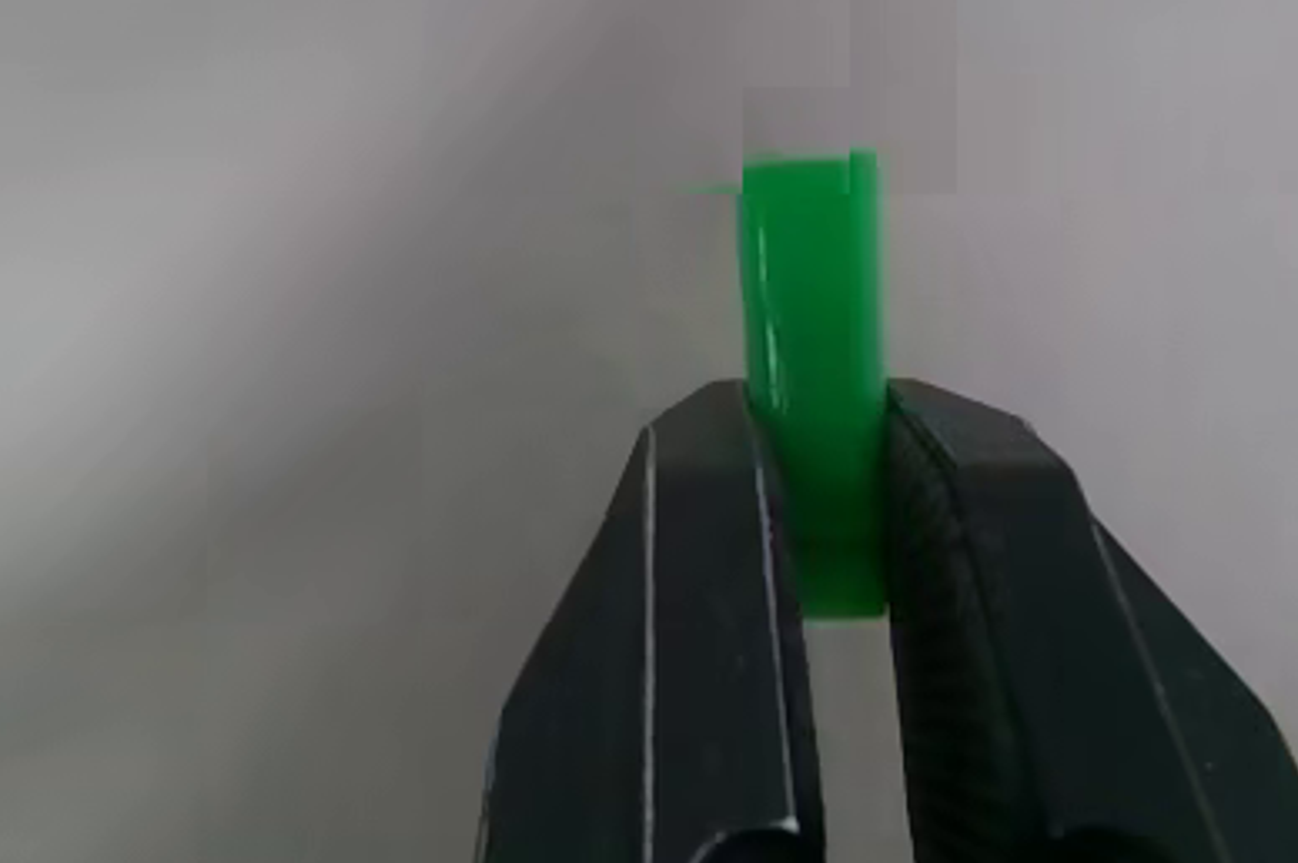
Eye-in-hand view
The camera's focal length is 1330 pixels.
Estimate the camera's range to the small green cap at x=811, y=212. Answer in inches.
3.6 in
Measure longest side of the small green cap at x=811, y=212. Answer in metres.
0.031 m
